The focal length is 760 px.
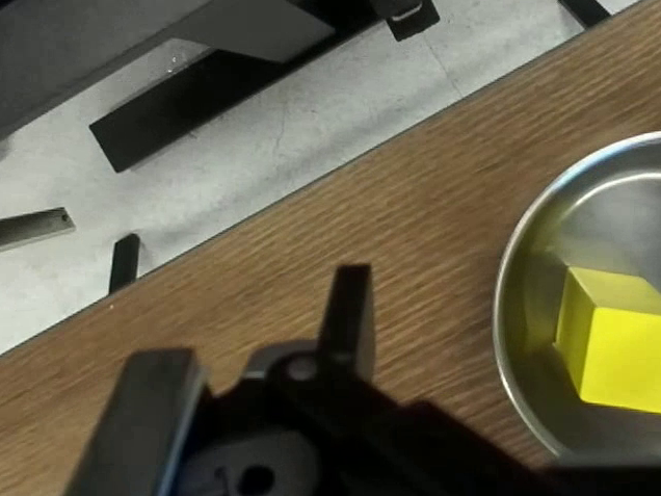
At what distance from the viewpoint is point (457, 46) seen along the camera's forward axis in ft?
3.05

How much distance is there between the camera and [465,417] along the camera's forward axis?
0.972 ft

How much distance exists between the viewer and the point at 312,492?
0.397ft

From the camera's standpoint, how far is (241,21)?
64.3 cm

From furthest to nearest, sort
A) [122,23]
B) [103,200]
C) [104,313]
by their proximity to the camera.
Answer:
[103,200] → [104,313] → [122,23]

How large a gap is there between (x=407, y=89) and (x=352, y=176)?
69.1 cm

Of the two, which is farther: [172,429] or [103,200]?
[103,200]

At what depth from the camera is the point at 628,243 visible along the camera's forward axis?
0.888 feet

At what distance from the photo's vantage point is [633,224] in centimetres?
26.9

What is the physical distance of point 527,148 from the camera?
0.27 m

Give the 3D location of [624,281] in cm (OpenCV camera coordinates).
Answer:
(10.5, 1.2, 26.3)

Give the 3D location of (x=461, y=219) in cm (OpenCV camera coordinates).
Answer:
(5.0, -1.1, 28.4)

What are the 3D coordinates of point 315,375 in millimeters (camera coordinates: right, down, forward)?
(-2, 19, 115)

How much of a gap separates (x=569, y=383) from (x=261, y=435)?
0.605 ft

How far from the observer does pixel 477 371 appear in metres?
0.29

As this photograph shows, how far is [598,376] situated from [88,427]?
0.674 ft

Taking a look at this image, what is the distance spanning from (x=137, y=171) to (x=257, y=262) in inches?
30.39

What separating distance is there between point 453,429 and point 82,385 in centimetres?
25.8

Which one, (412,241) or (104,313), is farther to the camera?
(104,313)

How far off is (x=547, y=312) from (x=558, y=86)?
3.31 inches

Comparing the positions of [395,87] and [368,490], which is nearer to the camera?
[368,490]

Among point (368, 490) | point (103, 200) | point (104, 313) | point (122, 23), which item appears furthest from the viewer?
point (103, 200)

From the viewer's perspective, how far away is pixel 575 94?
268 millimetres
